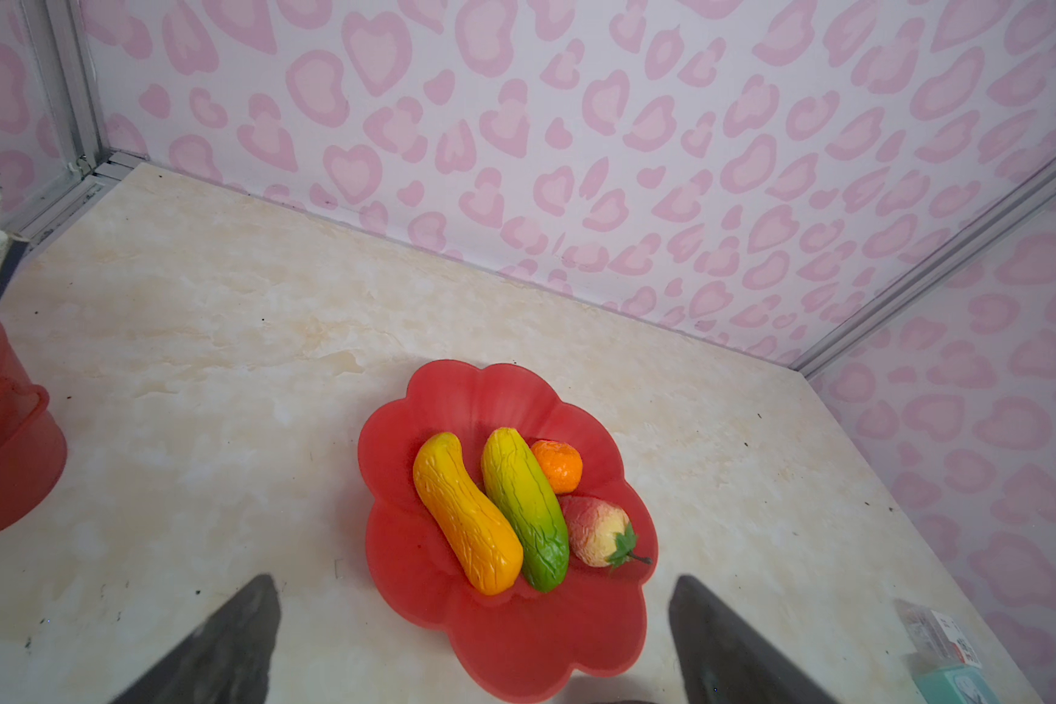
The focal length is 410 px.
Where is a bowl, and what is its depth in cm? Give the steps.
Pixel: (524, 635)
Edges: (376, 410), (643, 644)
Size in pixels = √((643 − 376)² + (644 − 410)²) = 355 px
Physical size ≈ 24.5 cm
Distance from the camera = focal length × physical size / size in pixels = 410 × 24.5 / 355 = 28.3 cm
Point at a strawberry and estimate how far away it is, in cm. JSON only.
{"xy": [601, 531], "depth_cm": 31.8}
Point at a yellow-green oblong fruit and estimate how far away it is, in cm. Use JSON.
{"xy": [520, 491], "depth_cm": 32.9}
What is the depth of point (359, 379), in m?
0.397
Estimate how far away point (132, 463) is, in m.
0.282
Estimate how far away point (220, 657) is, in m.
0.073
